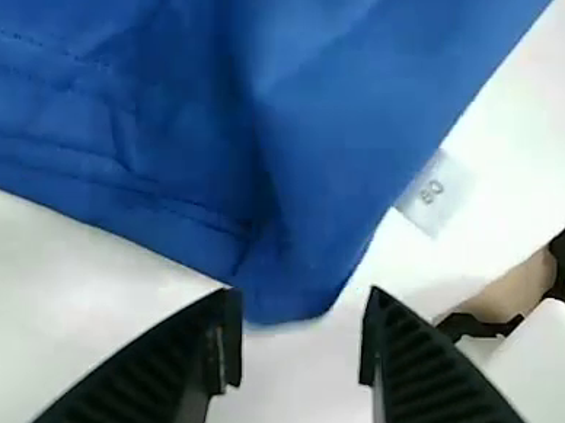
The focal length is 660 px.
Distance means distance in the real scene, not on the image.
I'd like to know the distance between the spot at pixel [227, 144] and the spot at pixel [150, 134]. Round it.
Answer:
2 centimeters.
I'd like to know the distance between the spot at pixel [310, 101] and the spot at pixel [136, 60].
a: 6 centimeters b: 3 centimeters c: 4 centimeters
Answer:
c: 4 centimeters
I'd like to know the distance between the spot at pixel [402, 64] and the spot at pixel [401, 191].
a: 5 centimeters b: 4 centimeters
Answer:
b: 4 centimeters
